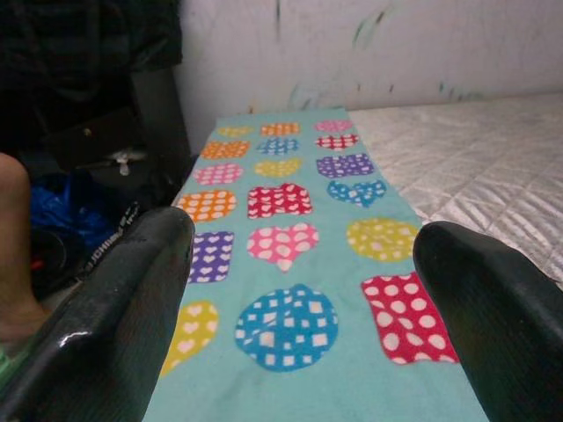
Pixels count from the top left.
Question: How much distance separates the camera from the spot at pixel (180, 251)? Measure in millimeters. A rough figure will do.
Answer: 88

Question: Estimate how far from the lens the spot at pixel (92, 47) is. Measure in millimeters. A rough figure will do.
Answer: 908

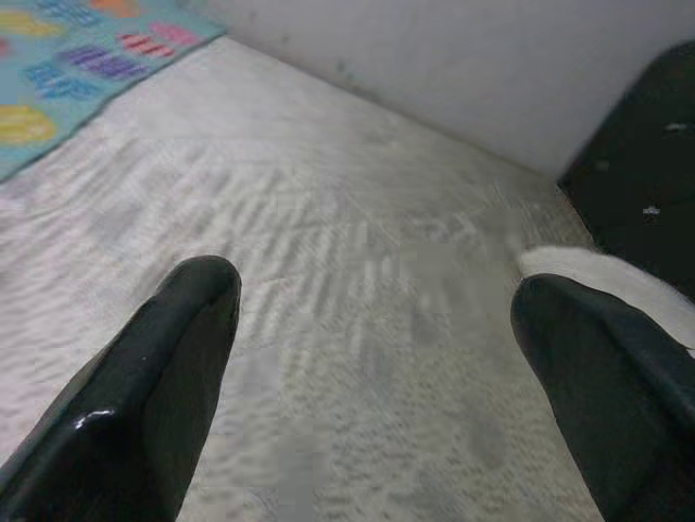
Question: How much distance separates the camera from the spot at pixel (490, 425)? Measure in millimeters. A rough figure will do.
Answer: 587

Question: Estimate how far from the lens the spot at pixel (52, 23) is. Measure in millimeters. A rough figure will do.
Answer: 953

